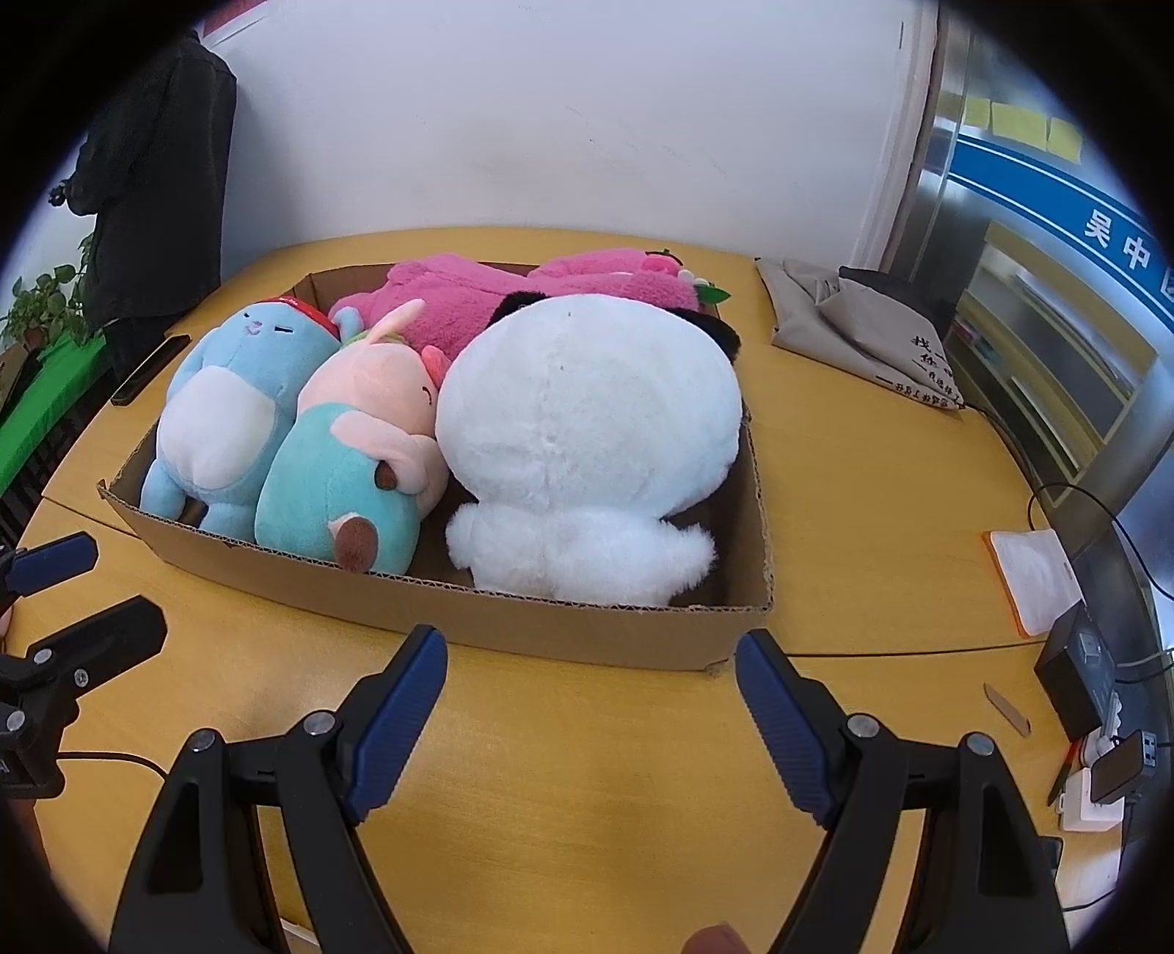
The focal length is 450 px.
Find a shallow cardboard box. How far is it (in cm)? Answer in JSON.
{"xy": [588, 624], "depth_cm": 19.4}
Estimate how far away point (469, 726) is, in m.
0.216
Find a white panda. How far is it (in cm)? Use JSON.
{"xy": [588, 441], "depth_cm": 18.4}
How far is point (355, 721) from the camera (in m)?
0.072
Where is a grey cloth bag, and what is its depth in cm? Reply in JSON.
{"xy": [859, 331], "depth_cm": 48.5}
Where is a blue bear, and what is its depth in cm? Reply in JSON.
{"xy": [213, 412], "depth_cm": 21.6}
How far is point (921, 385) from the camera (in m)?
0.471
